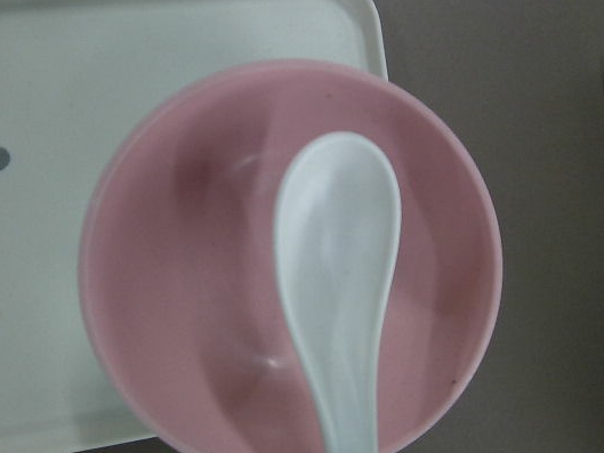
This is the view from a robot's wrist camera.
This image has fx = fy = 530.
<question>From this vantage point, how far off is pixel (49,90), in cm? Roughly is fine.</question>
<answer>25</answer>
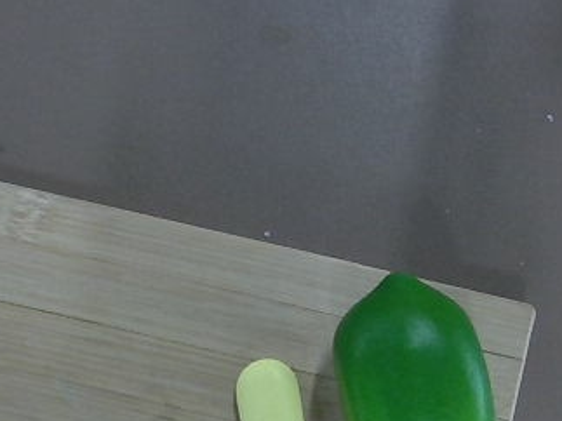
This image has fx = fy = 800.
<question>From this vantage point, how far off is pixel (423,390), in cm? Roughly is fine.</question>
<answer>24</answer>
